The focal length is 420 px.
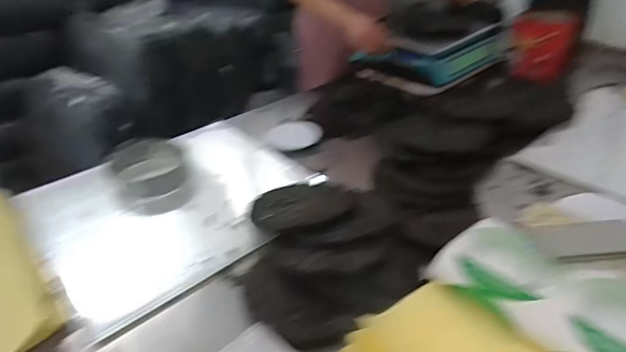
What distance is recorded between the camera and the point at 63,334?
651 mm

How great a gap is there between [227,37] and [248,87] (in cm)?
26.9

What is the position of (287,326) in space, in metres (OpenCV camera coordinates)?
(-0.036, 0.215, 0.599)

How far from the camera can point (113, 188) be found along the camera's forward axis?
0.937m

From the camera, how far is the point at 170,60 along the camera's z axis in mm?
1909

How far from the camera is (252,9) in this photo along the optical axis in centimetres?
210.5

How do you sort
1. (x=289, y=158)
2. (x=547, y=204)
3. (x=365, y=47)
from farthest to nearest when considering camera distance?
(x=365, y=47) → (x=289, y=158) → (x=547, y=204)

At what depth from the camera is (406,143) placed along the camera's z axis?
0.950m

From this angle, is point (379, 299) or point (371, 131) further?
point (371, 131)

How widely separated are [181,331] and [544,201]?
72.6 centimetres

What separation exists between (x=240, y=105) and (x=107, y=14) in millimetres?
730

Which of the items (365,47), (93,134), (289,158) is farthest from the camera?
(93,134)

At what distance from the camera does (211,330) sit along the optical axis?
2.203 feet

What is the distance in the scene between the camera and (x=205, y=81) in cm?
205.5

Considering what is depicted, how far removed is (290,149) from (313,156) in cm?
7.1

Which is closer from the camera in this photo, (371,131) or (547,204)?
(547,204)

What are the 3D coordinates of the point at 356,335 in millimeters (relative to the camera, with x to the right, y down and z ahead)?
(57, 206, 546)

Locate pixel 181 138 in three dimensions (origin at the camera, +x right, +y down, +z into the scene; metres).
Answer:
(-0.336, -0.096, 1.079)

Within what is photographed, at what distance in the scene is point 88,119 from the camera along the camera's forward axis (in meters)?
1.890

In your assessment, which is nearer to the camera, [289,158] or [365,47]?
[289,158]

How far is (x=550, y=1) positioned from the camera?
1441 millimetres

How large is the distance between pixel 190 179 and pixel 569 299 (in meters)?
0.787

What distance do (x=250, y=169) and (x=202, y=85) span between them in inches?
46.48
